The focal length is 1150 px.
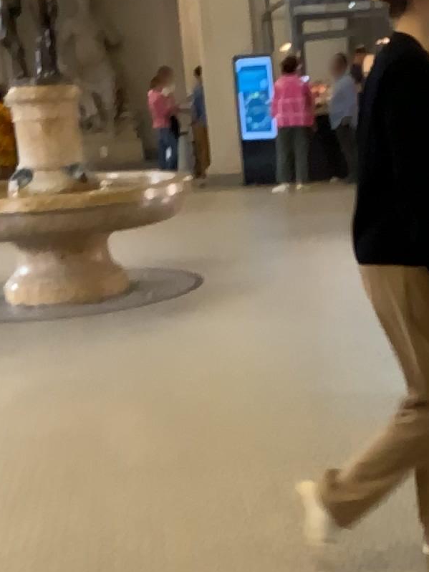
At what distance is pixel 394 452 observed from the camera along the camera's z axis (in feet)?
10.3

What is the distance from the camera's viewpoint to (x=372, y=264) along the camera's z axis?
3046mm

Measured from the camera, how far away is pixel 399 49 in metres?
2.92

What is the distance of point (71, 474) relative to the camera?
4.40m

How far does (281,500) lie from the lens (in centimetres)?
390
